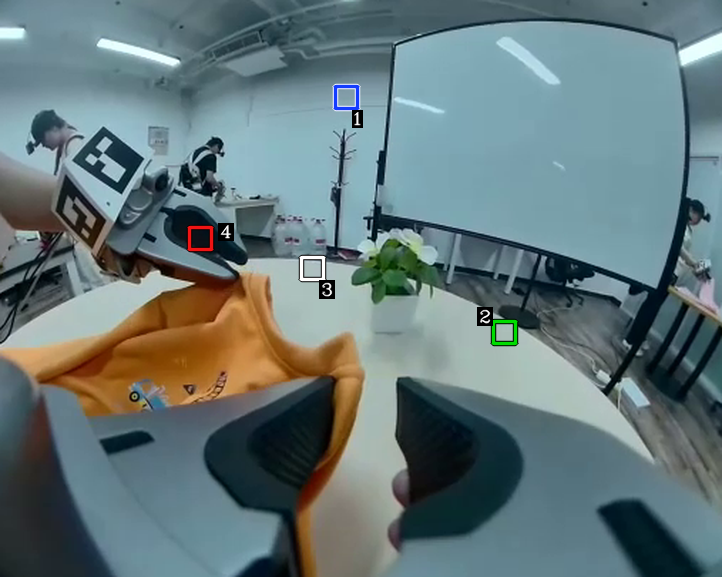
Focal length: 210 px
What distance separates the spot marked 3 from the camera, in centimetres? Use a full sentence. Looking through the camera, the spot marked 3 is about 55 cm away.
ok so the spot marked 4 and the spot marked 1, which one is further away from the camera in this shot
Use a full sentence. Out of the spot marked 4 and the spot marked 1, the one further from the camera is the spot marked 1.
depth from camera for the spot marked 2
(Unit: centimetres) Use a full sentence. Seen from the camera, the spot marked 2 lies at a depth of 33 cm.
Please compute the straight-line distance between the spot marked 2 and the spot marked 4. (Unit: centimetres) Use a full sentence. In the real scene, the spot marked 2 and the spot marked 4 are separated by 47 cm, point to point.
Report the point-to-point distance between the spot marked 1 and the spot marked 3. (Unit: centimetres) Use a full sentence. The segment joining the spot marked 1 and the spot marked 3 has a length of 315 cm.
